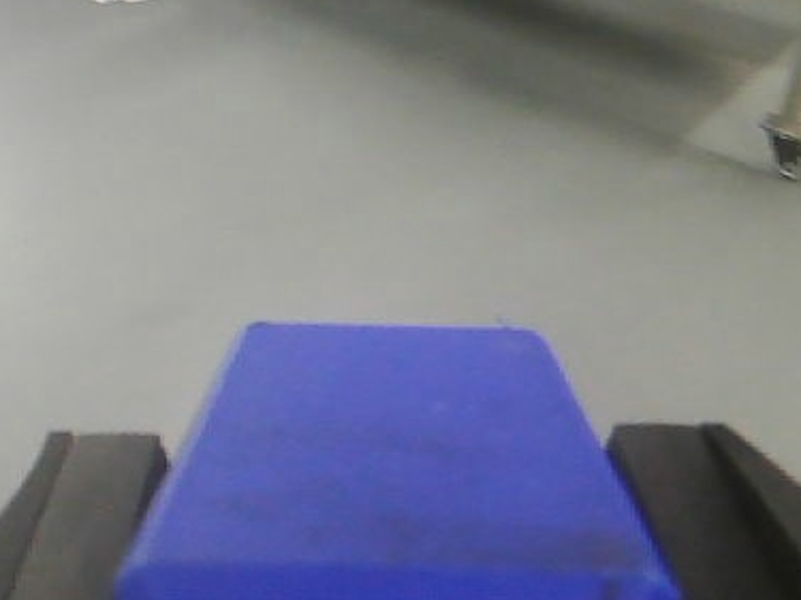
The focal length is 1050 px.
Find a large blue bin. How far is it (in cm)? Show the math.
Position in the image: (394, 558)
Edge pixels: (135, 542), (650, 542)
Size in pixels = 650 - 135 = 515 px
Physical size ≈ 4.4 cm
Distance = focal length · physical size / size in pixels = 1050 · 4.4 / 515 = 9.0 cm
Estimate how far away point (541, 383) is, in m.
0.122
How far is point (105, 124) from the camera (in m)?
2.151
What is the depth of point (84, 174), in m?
2.009
